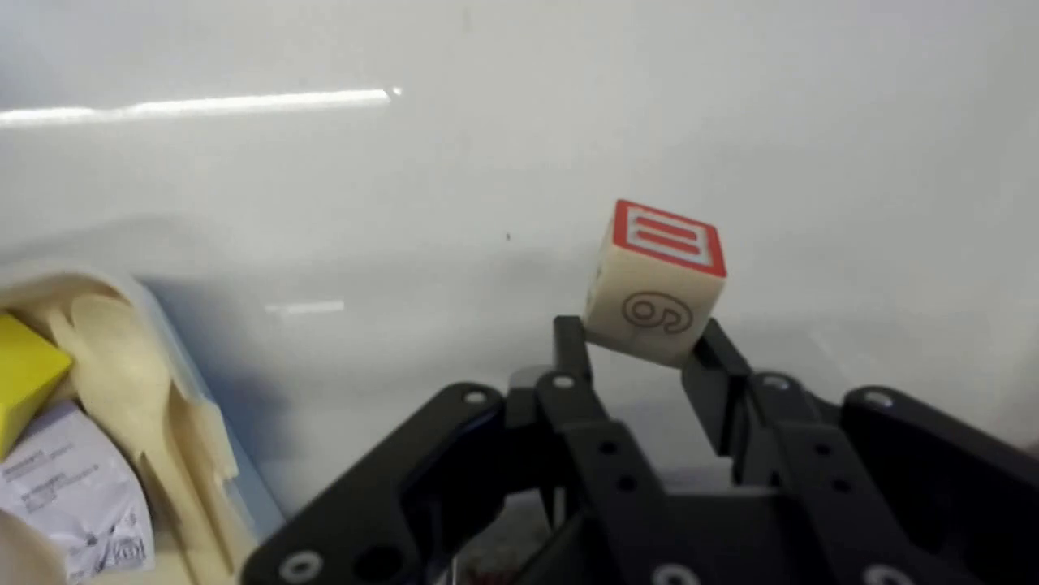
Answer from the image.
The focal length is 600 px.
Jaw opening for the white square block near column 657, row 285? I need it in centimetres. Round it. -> roughly 3 cm
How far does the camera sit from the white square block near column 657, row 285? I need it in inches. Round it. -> roughly 6 in
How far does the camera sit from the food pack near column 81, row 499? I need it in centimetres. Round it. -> roughly 24 cm
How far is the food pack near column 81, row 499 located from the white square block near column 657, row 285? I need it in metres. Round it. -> roughly 0.25 m
